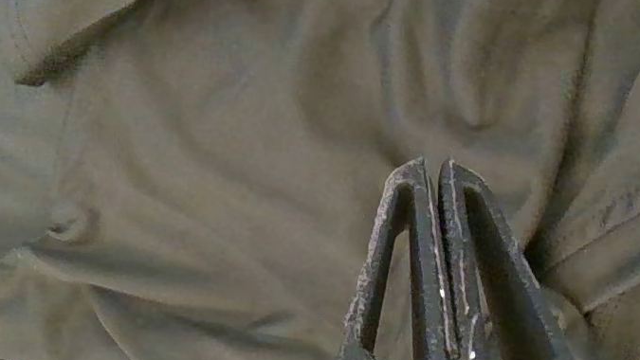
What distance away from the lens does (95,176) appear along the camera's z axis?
0.246 meters

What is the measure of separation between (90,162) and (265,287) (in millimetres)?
85

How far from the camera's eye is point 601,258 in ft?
0.546

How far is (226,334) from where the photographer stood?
0.234 m

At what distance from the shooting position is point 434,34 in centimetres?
18.5

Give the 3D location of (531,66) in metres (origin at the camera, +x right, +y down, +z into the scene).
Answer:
(0.062, -0.033, 0.175)

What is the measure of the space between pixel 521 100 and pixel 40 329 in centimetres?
22.0

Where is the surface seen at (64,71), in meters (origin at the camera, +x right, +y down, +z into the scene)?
(-0.098, -0.042, 0.249)

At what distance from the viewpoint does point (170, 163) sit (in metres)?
0.231

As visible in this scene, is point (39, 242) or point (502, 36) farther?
point (39, 242)

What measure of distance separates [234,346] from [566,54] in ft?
0.506

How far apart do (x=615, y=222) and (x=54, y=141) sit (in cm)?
21.6

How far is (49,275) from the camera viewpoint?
0.263 metres

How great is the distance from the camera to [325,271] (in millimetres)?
217

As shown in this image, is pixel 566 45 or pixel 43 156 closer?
pixel 566 45

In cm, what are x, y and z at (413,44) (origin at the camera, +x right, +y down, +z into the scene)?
(2.9, -4.2, 18.9)

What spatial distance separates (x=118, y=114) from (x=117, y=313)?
7.8cm

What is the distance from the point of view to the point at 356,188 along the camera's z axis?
204mm

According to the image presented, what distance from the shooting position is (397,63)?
0.624ft

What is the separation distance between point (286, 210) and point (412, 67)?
6.6 cm
